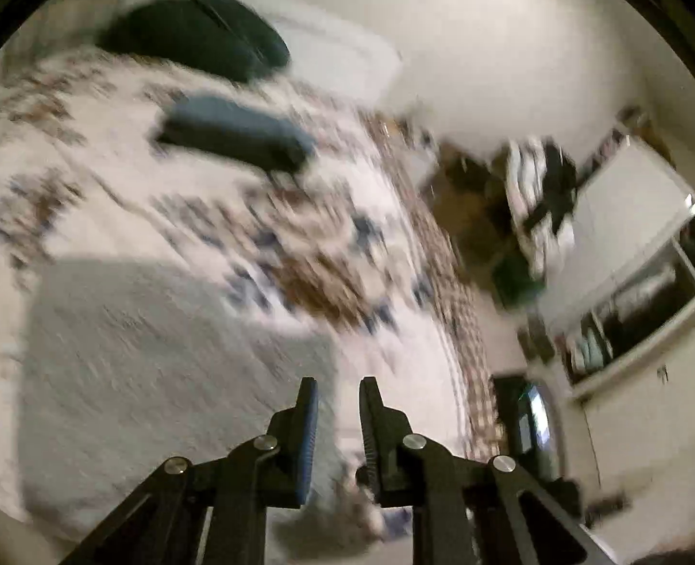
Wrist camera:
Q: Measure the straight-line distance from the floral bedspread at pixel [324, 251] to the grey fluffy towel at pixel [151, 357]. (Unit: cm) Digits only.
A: 30.6
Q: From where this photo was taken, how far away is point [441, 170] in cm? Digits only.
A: 173.5
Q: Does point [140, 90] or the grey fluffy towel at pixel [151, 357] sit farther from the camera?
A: point [140, 90]
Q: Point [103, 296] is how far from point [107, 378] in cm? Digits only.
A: 9.1
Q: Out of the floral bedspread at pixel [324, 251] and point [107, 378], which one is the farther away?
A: floral bedspread at pixel [324, 251]
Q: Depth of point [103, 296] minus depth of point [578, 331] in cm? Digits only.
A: -157.1
